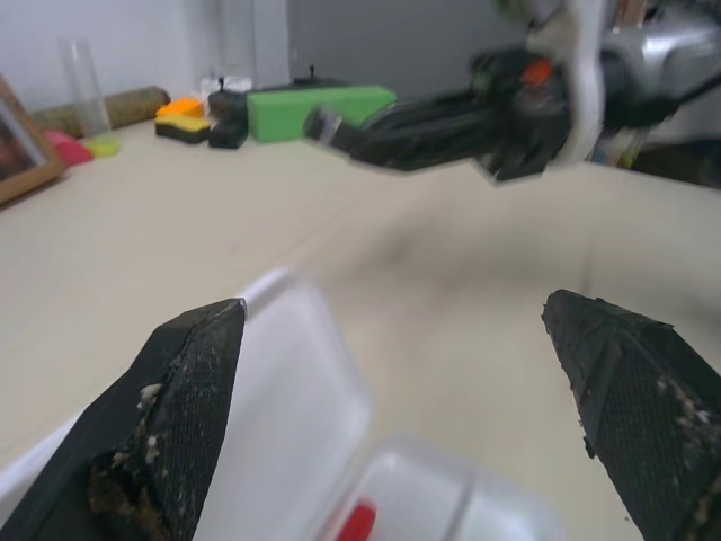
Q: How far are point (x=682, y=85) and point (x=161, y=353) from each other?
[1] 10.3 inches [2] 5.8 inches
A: 1
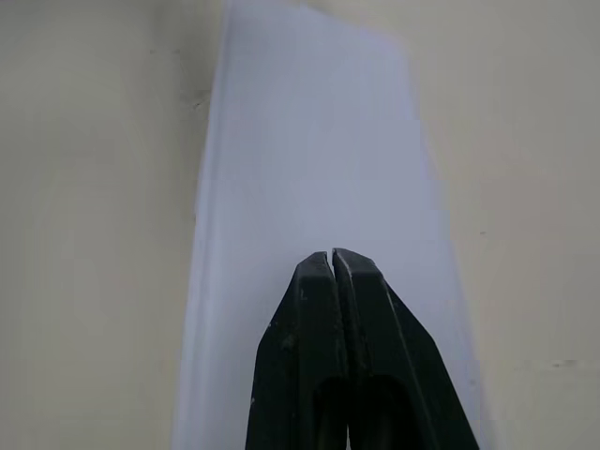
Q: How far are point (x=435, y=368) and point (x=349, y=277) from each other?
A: 0.9 inches
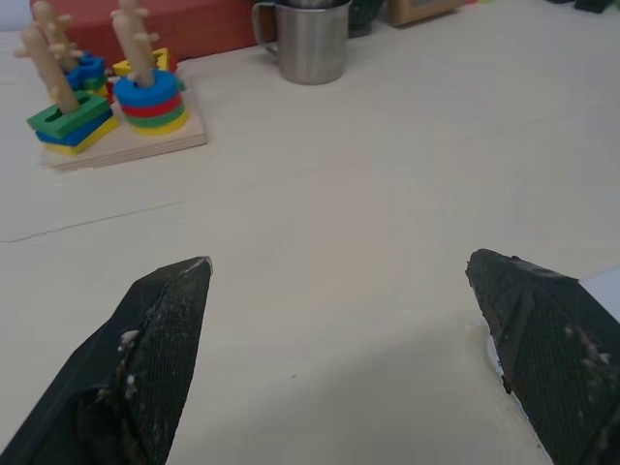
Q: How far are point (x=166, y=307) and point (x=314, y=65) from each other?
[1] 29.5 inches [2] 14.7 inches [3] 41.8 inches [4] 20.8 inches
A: 2
